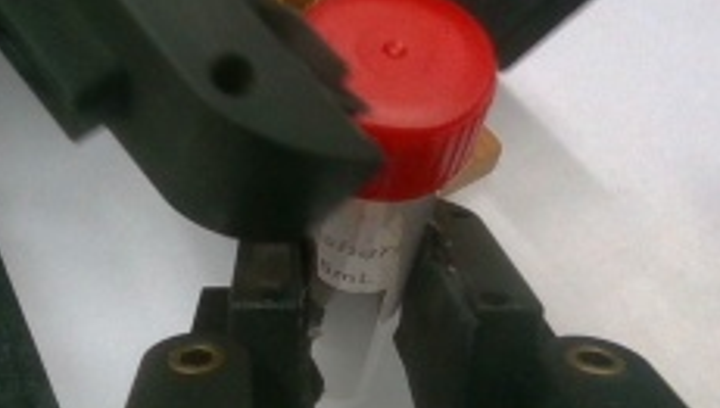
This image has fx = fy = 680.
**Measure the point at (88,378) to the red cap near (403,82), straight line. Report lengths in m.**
0.179

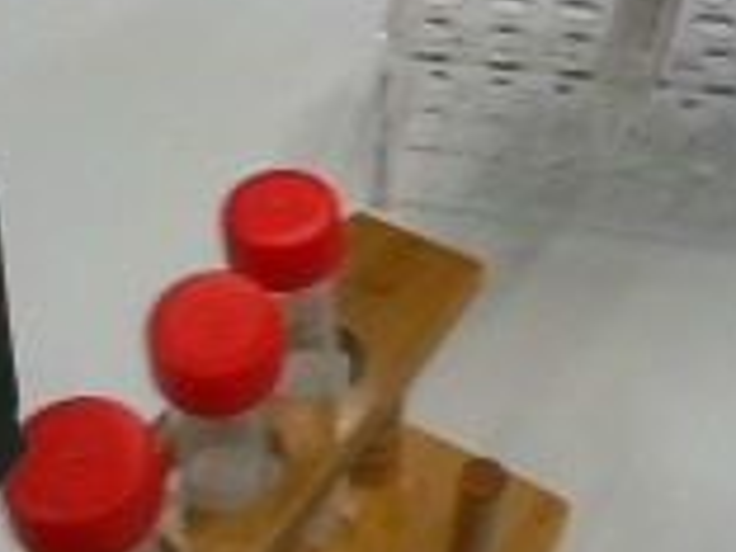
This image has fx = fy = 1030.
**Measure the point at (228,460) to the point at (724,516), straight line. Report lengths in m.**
0.171

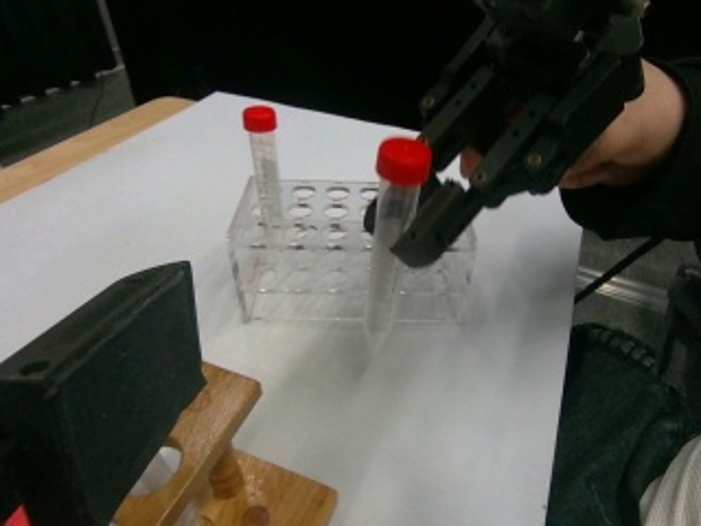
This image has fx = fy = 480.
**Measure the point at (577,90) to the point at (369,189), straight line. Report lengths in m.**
0.186

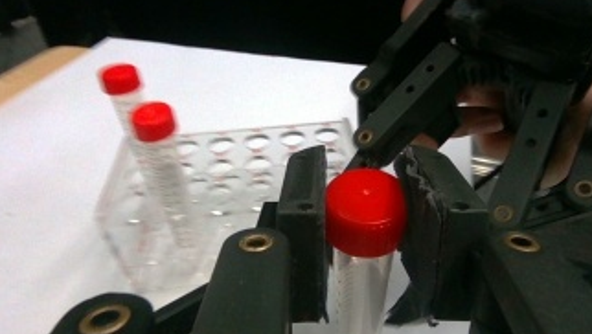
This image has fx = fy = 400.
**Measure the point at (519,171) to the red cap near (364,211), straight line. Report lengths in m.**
0.063

